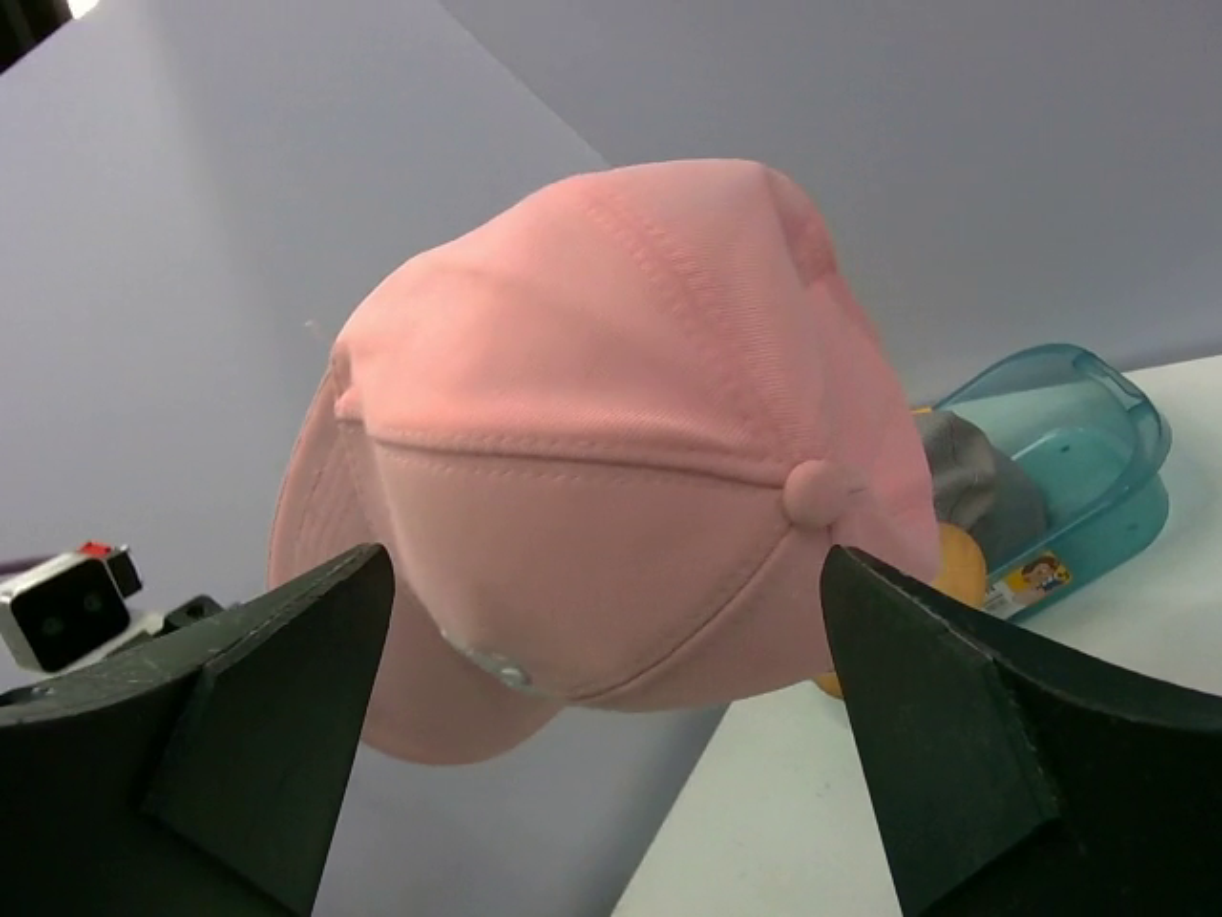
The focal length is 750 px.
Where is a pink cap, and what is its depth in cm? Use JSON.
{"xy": [608, 419], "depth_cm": 16.5}
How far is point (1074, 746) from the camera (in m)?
0.067
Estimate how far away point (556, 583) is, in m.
0.181
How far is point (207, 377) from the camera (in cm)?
67.1
